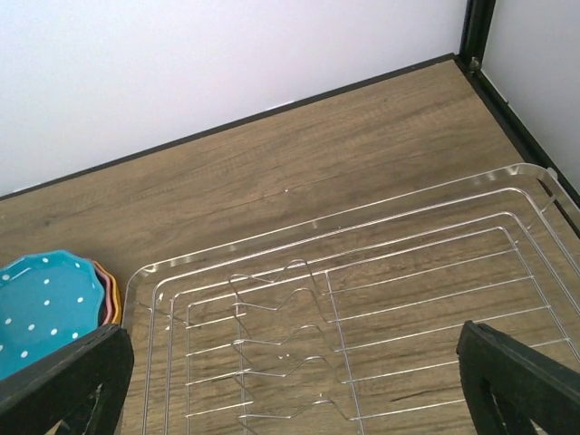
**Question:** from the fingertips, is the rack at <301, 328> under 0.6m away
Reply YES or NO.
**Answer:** YES.

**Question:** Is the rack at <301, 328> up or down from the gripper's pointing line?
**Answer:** Down.

